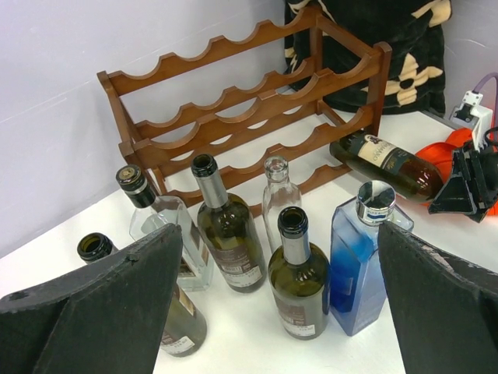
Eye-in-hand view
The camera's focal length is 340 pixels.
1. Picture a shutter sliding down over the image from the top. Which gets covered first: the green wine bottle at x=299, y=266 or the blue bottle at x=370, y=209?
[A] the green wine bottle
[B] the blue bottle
B
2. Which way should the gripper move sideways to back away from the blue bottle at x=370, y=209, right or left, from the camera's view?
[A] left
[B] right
A
